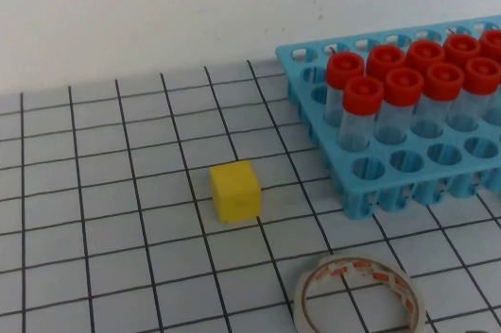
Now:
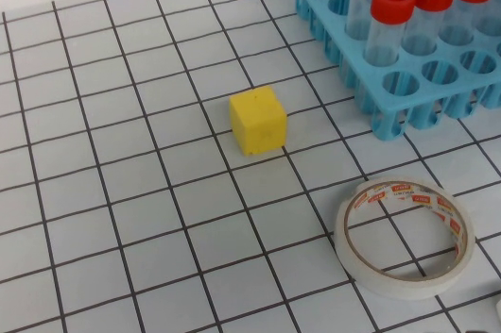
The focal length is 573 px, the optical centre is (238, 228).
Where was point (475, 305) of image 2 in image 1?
out of view
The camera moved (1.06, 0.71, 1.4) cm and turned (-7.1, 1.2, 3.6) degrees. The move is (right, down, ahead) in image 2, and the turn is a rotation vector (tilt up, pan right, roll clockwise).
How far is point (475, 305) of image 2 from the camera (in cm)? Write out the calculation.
Same point in image 1: out of view, so can't triangulate
Depth: about 38.9 cm
